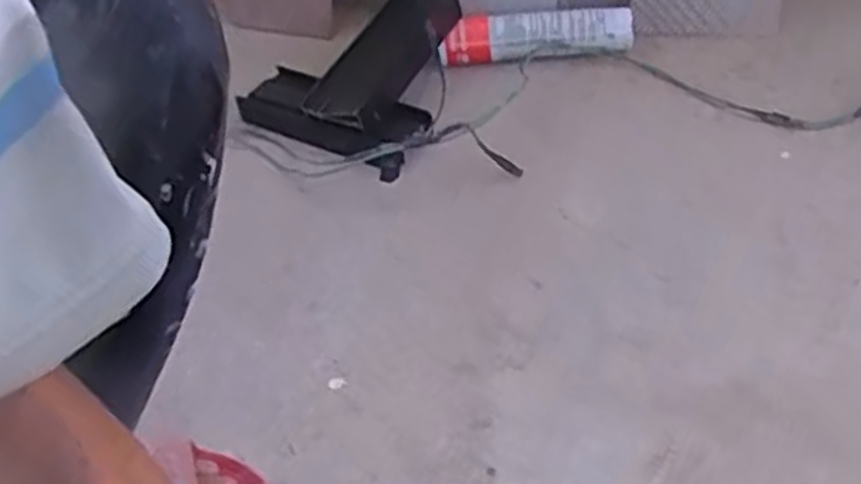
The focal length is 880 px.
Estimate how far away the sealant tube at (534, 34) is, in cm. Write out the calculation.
Edges: (440, 43), (633, 25)
Physical size ≈ 21.3 cm
Size in pixels = √((633 - 440)² + (43 - 25)²) = 194 px
Distance from the camera = focal length · physical size / size in pixels = 880 · 21.3 / 194 = 96.6 cm
